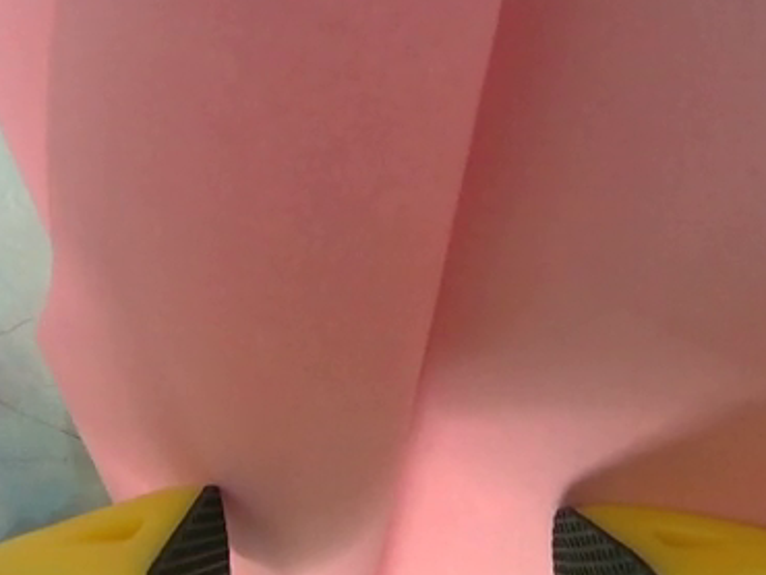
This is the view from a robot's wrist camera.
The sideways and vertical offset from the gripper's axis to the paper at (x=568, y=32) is 1 cm to the right and 6 cm up.
